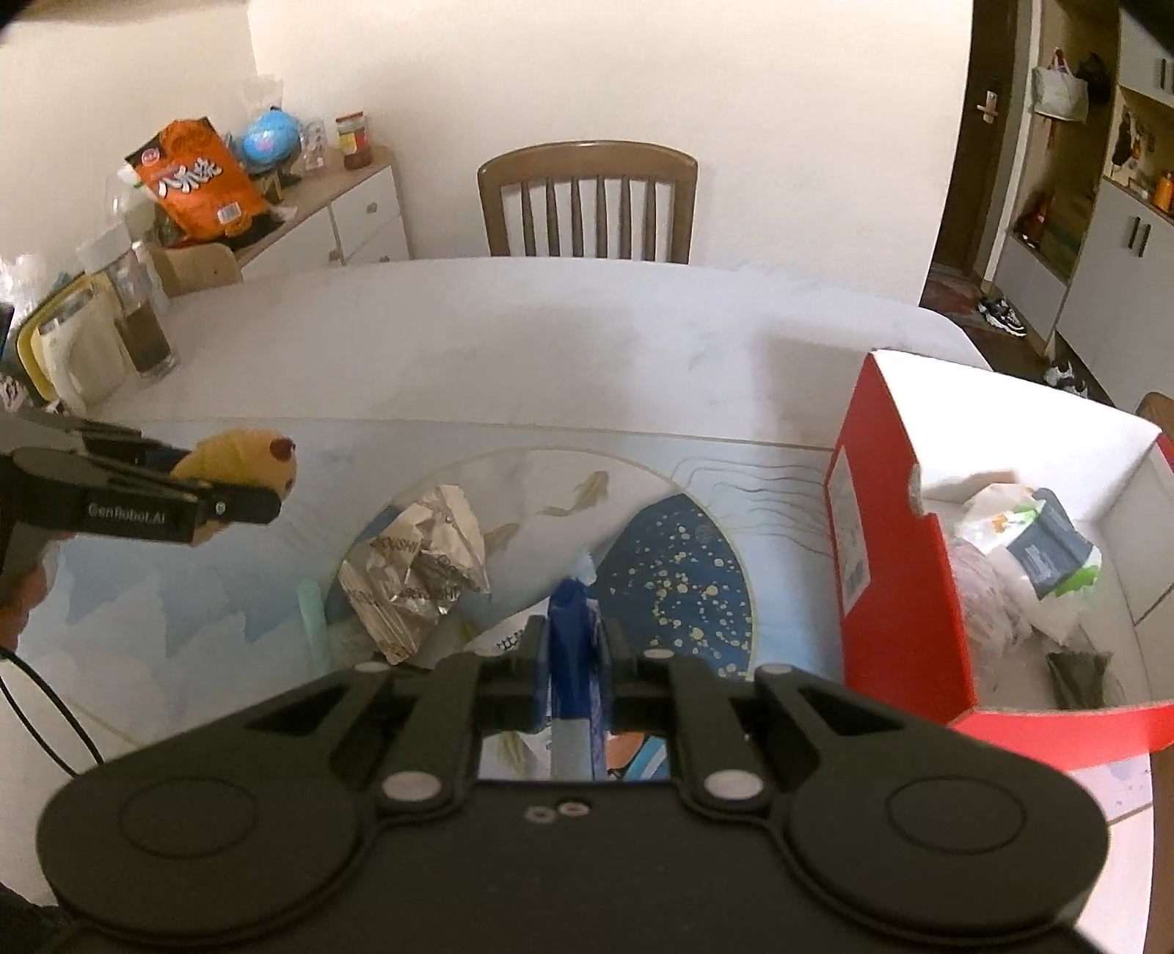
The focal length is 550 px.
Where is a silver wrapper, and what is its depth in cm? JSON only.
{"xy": [405, 577], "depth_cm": 25.9}
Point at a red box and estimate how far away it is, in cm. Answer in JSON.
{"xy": [931, 432], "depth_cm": 29.0}
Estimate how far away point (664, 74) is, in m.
0.855
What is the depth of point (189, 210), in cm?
60.5
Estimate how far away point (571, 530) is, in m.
0.330
